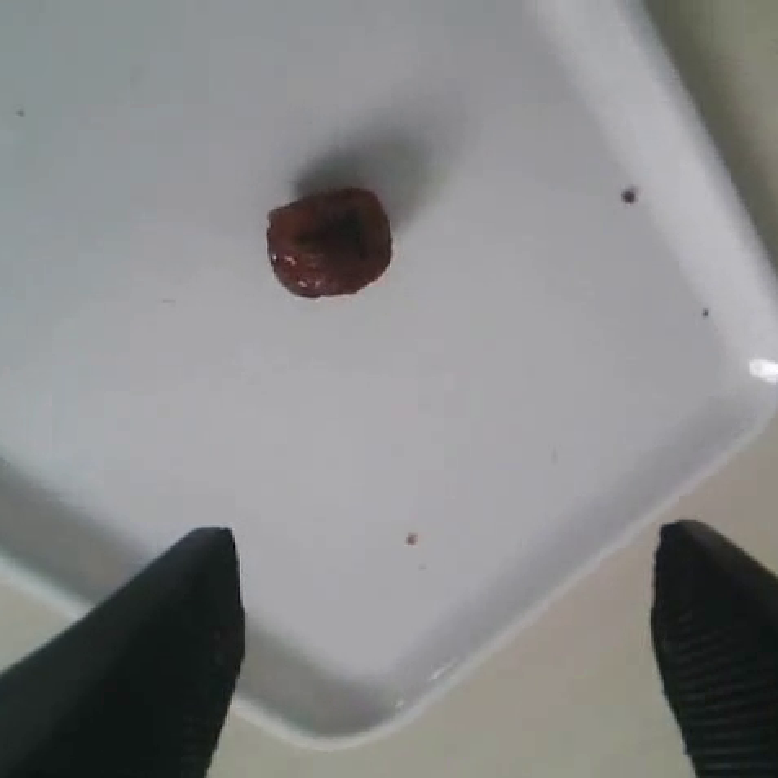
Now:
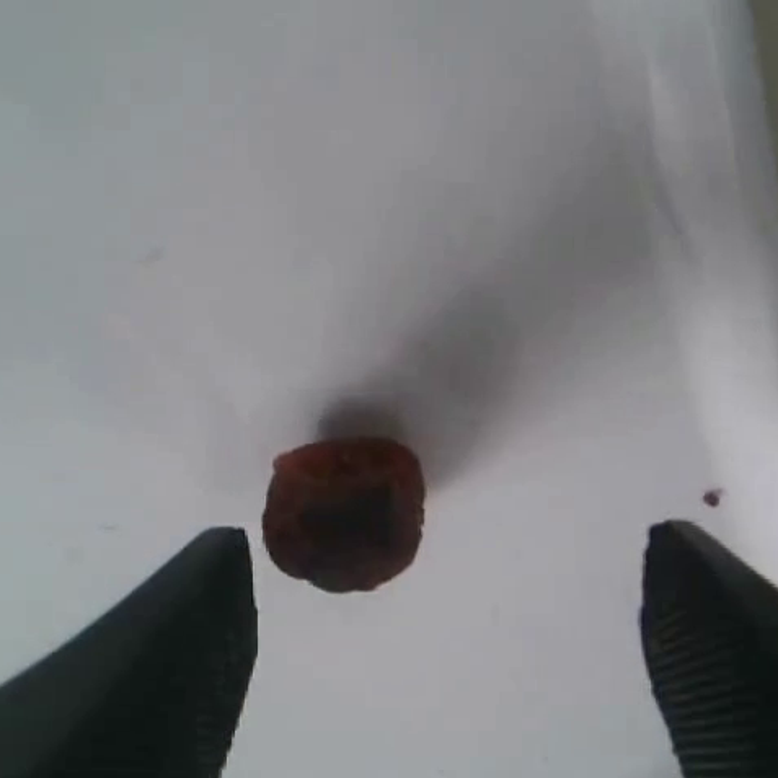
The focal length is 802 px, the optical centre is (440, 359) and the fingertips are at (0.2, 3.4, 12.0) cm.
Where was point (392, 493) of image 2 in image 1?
[359, 213]
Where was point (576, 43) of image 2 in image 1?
out of view
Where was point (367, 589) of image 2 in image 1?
[353, 293]
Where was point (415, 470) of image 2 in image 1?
[377, 204]
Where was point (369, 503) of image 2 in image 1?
[344, 221]
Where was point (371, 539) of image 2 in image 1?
[351, 248]
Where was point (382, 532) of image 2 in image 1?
[358, 241]
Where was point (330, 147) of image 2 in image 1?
out of view
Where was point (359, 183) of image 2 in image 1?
out of view
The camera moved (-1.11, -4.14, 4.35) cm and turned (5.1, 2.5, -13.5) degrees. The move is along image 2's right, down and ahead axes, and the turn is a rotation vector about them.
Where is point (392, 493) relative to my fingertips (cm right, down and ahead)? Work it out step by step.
Same point in image 1: (359, 213)
Lens distortion: small
Without the rotation = (359, 213) rotated by (-5.1, -2.5, 13.5) degrees = (353, 266)
Parallax in y = 266 − 493 = -227 px
Pixels from centre = 266 − 359 = -93 px
Depth = (focal length × move down − pixels from centre × move ahead) ÷ parallax = (802 × (-4.14) − (-93) × 4.35) ÷ (-227) = (-3320.28 − (-404.55)) ÷ (-227) = -2915.73 ÷ (-227) = 12.8 cm
Right of the camera = (x − centre x) × depth ÷ focal length = (392 − 440) × 12.8 ÷ 802 = -0.8 cm
Down from the camera = (y − centre y) × depth ÷ focal length = (493 − 359) × 12.8 ÷ 802 = 2.1 cm
Offset = (right, down, depth) − fingertips = (-0.8, 2.1, 12.8) − (0.2, 3.4, 12.0) = (-1.0, -1.3, 0.8) cm
Would the fingertips close on that exact spot? maybe
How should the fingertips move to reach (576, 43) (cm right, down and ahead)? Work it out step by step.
Same point in image 1: out of view, so can't triangulate
Depth ≈ 12.1 cm
Right of the camera = (x − centre x) × depth ÷ focal length = (576 − 440) × 12.1 ÷ 802 = 2.1 cm
Down from the camera = (y − centre y) × depth ÷ focal length = (43 − 359) × 12.1 ÷ 802 = -4.8 cm
Offset = (right, down, depth) − fingertips = (2.1, -4.8, 12.1) − (0.2, 3.4, 12.0) = (1.9, -8.2, 0.1) cm
Would the fingertips close on that exact spot? no
